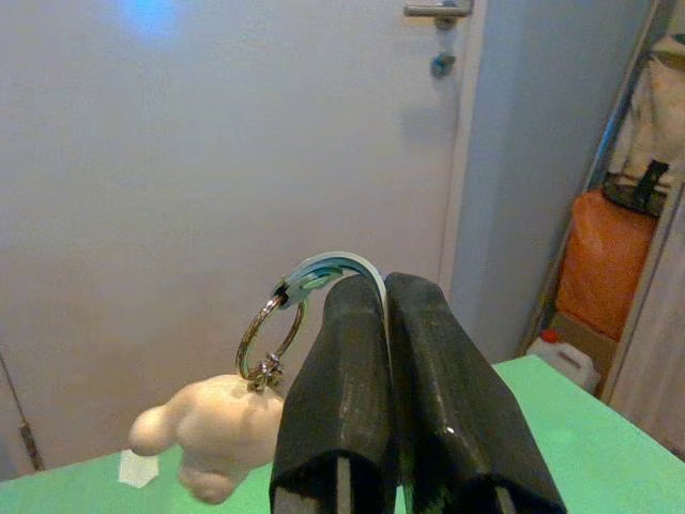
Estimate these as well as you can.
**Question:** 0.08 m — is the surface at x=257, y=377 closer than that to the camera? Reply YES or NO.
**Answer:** NO

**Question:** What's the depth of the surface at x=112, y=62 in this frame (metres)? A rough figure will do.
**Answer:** 0.60 m

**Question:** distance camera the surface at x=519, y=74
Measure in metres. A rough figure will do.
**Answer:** 0.86 m

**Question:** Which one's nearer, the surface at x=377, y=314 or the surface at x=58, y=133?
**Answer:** the surface at x=377, y=314

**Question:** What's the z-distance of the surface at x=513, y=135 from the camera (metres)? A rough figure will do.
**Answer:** 0.91 m

